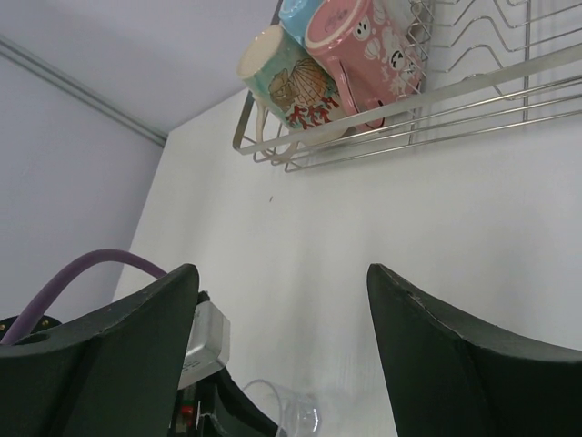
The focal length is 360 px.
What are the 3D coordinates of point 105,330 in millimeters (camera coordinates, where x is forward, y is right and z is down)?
(78, -41, 24)

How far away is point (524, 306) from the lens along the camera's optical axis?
279mm

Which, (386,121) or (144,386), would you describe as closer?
(144,386)

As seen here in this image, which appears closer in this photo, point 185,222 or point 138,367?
point 138,367

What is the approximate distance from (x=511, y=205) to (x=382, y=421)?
0.225m

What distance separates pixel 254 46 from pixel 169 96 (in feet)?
1.638

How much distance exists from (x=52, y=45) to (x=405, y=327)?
93.6cm

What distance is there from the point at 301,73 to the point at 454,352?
0.384 m

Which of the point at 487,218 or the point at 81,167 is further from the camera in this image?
the point at 81,167

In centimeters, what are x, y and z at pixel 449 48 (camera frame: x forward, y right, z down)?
(42.7, 19.2, -20.9)

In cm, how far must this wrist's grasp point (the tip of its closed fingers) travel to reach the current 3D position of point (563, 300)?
24.1

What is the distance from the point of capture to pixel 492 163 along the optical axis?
34.0 cm

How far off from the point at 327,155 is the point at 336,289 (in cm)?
19.6

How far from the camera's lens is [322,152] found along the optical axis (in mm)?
510

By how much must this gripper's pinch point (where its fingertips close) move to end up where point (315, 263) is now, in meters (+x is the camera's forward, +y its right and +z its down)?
(0.294, 0.034, 0.032)

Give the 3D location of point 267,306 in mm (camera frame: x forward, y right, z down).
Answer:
(470, -30, 112)

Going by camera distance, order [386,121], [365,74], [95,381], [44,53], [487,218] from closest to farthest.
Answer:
[95,381] → [487,218] → [365,74] → [386,121] → [44,53]

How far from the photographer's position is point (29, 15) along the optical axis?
688 mm

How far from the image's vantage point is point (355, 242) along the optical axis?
1.359ft

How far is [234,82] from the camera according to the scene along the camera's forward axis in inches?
30.23

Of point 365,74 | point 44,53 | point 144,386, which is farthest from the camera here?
point 44,53

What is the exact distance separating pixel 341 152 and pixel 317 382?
28.9 cm

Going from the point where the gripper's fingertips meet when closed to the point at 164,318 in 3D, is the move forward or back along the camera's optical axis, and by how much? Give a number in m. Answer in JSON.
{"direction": "back", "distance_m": 0.044}

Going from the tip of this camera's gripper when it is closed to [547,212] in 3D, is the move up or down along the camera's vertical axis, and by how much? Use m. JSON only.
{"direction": "up", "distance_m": 0.028}

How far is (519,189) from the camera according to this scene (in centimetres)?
31.4

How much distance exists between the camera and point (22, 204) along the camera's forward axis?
76.0 centimetres

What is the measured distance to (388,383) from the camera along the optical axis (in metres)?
0.118
